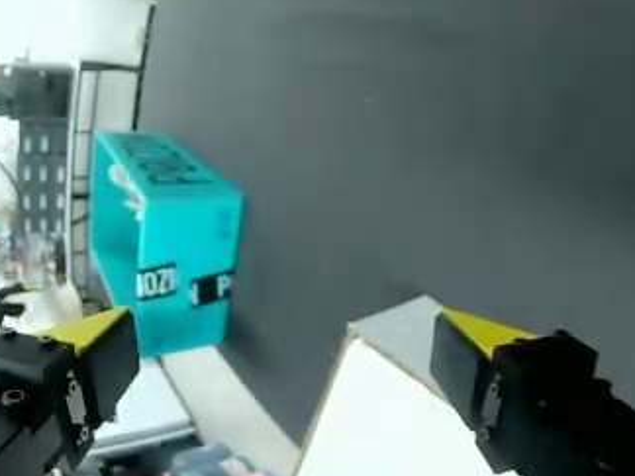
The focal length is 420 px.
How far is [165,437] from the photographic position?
2.71 metres

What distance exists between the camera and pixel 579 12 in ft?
0.77

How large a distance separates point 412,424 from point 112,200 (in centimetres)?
81.8

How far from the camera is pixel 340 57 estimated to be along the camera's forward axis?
1.413 ft

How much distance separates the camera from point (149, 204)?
0.51m

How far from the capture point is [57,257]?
289.8 cm

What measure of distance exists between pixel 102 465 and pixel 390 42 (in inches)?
127.23

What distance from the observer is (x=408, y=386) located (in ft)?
0.92

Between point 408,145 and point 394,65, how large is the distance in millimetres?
82

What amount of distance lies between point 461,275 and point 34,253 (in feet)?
11.56

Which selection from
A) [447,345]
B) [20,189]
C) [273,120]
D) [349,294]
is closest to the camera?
[447,345]

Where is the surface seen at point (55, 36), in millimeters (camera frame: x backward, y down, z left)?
(-2333, -1412, 1936)

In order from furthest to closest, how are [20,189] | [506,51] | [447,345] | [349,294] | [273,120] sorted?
[20,189], [273,120], [349,294], [506,51], [447,345]

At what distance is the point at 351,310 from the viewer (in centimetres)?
46.1

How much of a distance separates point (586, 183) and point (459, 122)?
0.12m

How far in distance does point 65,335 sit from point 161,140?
0.78 m

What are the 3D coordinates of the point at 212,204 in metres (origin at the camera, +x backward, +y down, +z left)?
(-0.578, -0.046, 0.150)

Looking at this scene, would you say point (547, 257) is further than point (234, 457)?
No

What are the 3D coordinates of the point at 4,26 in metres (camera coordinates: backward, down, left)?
(-2.060, -1.421, 2.268)

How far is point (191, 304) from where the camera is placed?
2.062ft

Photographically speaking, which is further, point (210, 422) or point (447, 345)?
point (210, 422)

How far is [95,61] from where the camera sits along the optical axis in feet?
8.53

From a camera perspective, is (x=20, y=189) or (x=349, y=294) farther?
(x=20, y=189)
